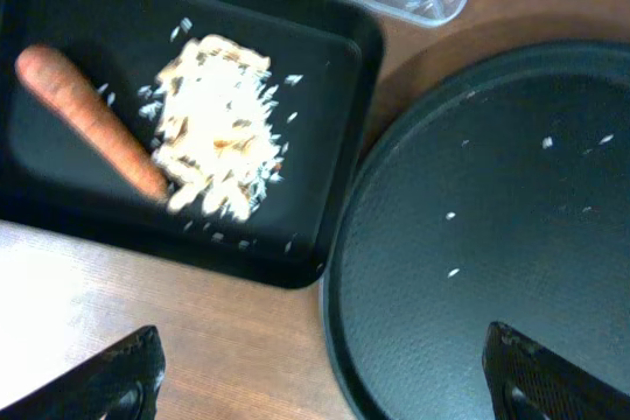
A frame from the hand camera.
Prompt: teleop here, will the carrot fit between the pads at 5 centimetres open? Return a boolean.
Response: true

